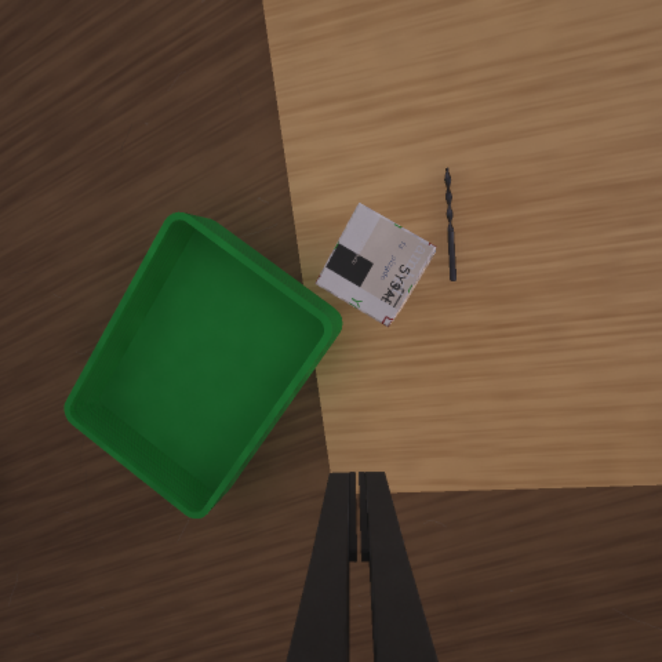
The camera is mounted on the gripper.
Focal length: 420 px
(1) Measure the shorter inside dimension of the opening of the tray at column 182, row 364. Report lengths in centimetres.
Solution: ~11 cm
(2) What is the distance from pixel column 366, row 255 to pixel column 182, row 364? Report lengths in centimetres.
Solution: ~17 cm
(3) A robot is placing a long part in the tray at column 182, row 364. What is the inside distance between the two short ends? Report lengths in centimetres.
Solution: ~15 cm
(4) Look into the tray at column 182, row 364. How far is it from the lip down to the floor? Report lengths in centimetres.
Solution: ~3 cm
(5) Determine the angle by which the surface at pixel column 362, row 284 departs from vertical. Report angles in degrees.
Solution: ~90 degrees
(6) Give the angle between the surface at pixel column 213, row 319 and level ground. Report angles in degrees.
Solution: ~0 degrees
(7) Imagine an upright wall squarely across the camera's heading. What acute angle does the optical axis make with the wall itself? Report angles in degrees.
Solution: ~15 degrees
